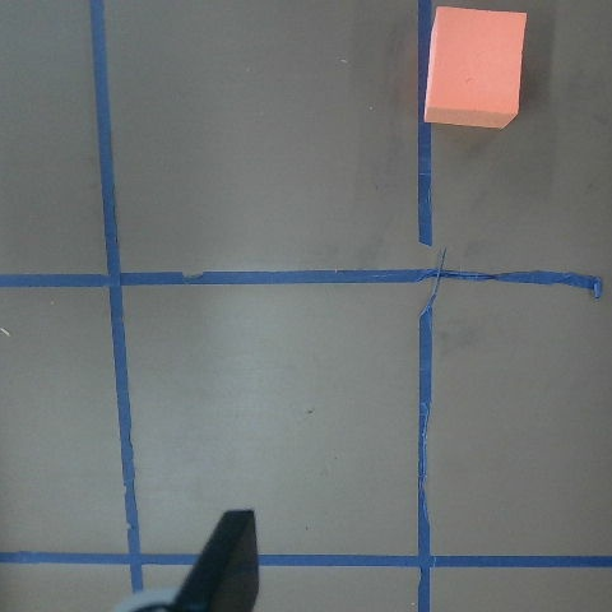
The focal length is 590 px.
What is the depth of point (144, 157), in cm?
45.3
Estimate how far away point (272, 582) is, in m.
0.503
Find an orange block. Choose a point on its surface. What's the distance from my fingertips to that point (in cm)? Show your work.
Where the fingertips would meet: at (432, 521), depth ≈ 16.0 cm
Orange block: at (476, 54), depth ≈ 38.0 cm
Ahead = object depth − fingertip depth = 38.0 − 16.0 = 22.0 cm
Right of the fingertips ≈ 4.5 cm
Down from the fingertips ≈ -22.2 cm
Total distance = √(ahead² + right² + down²) = √(22.0² + 4.5² + (-22.2)²) = 31.6 cm
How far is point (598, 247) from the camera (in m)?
0.453
